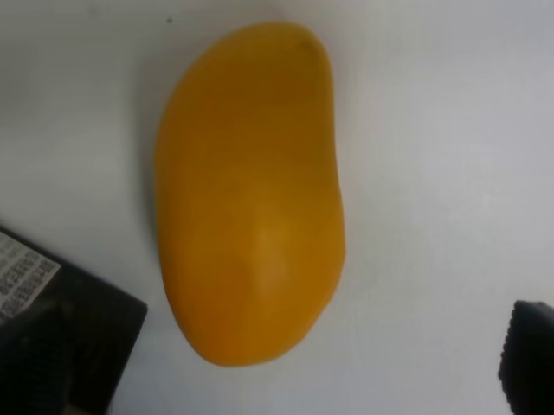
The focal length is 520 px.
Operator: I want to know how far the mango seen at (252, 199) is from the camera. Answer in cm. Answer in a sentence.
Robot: The mango seen at (252, 199) appears at a camera distance of 15.7 cm.
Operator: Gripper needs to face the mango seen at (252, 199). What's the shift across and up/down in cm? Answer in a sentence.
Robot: The sideways and vertical offset from the gripper's axis to the mango seen at (252, 199) is 1.1 cm left and 1.7 cm up.
